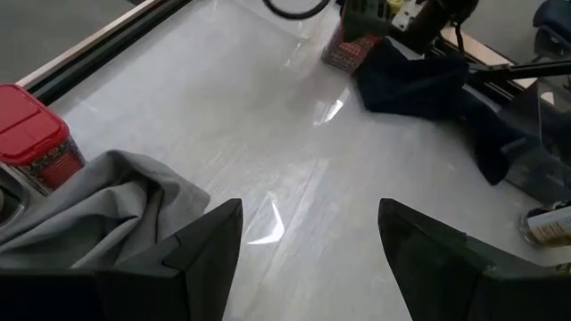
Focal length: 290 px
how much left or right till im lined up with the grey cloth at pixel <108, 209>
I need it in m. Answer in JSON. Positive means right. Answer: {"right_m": -0.145}
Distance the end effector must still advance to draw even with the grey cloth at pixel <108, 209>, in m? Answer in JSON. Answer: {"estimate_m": 0.094}
